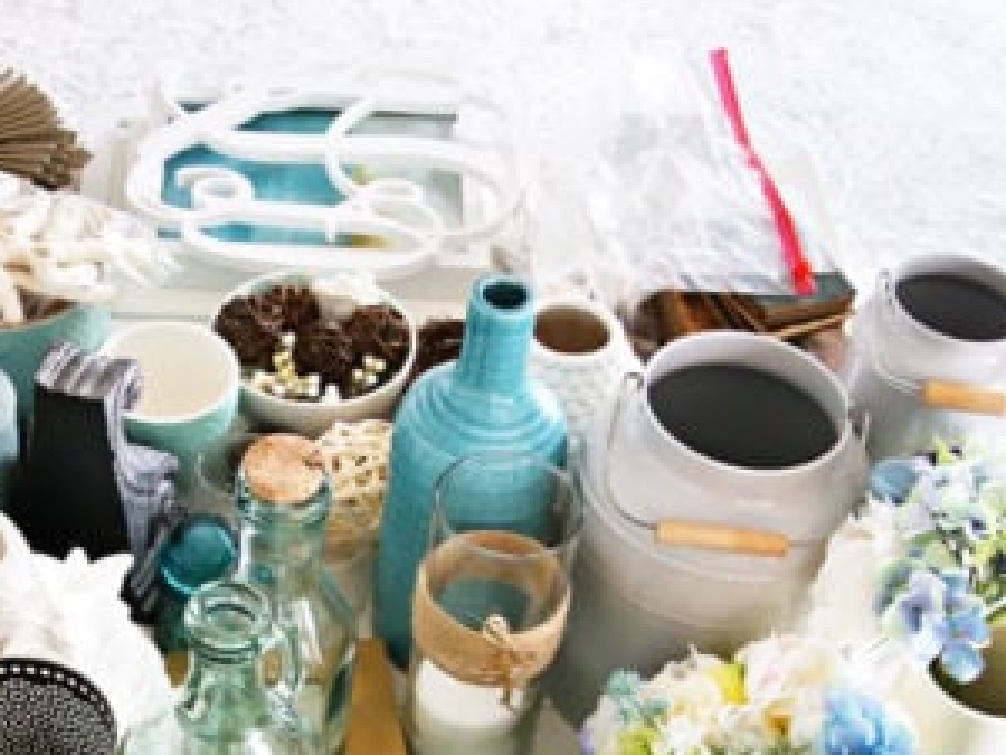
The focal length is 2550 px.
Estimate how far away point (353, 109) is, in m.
2.32
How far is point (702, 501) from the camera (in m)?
1.70
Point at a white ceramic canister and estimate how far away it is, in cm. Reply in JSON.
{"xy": [705, 508], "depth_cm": 170.6}
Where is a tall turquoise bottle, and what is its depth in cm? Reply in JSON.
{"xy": [457, 434], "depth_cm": 174.1}
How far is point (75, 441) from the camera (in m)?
1.80
